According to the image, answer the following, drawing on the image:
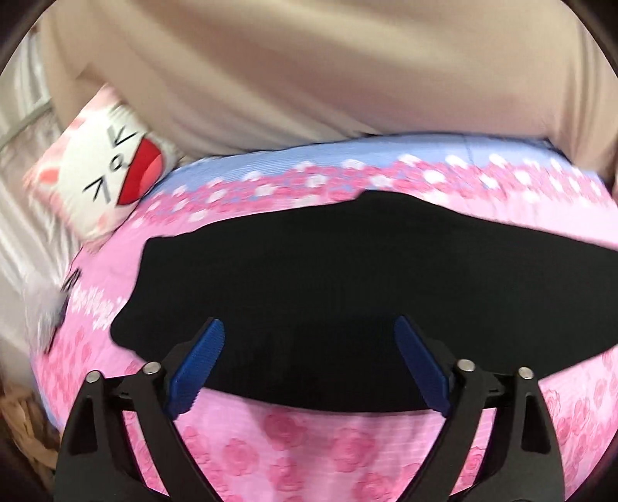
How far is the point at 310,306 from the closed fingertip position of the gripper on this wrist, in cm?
9.9

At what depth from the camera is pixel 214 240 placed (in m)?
0.307

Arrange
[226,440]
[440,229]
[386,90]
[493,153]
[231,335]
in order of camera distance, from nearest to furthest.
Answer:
[226,440] < [231,335] < [440,229] < [386,90] < [493,153]

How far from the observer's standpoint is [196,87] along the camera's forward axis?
34.6cm

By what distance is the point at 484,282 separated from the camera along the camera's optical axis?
200 mm

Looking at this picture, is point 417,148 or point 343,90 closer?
point 343,90

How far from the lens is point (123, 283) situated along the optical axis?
12.57 inches

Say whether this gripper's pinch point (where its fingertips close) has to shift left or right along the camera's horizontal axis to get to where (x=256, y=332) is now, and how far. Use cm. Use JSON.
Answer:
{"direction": "left", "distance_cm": 5.0}

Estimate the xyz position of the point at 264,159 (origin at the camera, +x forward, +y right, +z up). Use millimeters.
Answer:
(485, -94, 200)

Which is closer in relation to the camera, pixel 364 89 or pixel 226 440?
pixel 226 440

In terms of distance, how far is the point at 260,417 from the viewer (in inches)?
6.65

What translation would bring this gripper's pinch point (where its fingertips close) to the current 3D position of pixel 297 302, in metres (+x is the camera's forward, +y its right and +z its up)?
(0.102, -0.009, -0.016)

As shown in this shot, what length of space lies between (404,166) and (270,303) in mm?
323

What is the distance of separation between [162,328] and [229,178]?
0.333m

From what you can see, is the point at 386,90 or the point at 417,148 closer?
the point at 386,90

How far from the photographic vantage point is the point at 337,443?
143mm

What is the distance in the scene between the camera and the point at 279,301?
0.237 m

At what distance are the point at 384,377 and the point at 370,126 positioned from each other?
40.8cm

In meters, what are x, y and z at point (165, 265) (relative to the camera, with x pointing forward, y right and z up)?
(0.302, -0.207, -0.020)

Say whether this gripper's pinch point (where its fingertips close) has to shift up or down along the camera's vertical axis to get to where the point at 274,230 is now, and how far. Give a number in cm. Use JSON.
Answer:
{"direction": "up", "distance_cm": 6.1}

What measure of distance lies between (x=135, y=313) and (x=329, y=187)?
34.7 centimetres

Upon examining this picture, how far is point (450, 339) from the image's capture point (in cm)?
17.6

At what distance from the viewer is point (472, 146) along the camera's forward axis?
368 mm

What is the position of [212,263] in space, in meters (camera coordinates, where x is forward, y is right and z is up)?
(0.285, -0.120, -0.015)

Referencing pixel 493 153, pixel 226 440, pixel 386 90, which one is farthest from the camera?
pixel 493 153

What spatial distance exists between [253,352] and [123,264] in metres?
0.343

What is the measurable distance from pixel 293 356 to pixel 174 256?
0.750 ft
